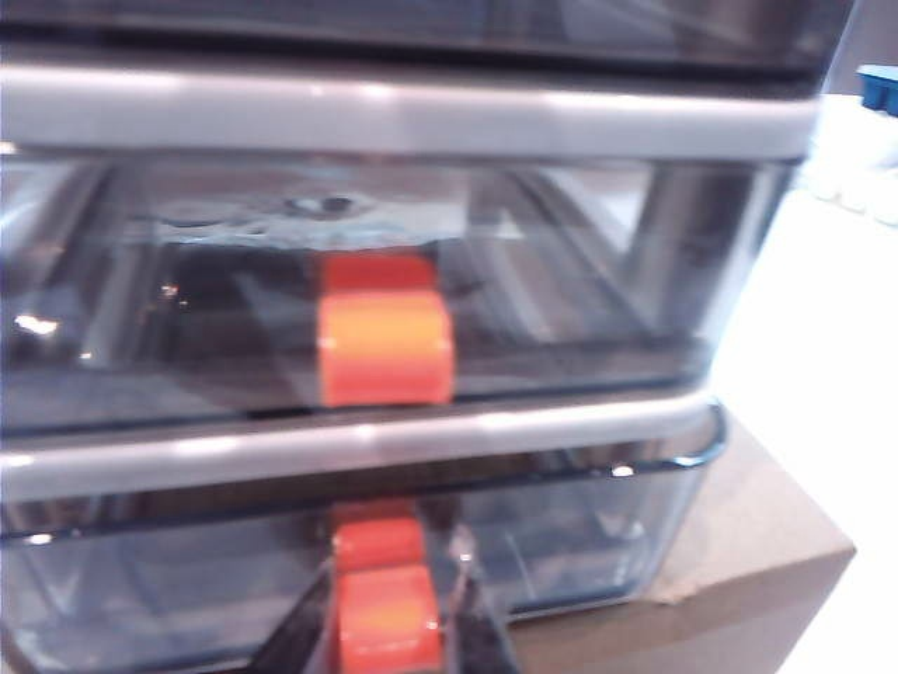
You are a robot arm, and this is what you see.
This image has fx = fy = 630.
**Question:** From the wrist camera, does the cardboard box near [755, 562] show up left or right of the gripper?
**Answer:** right

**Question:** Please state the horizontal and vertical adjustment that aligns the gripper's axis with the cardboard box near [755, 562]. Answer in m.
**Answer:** right 0.082, down 0.047

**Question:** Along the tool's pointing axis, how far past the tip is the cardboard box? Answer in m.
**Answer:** 0.049

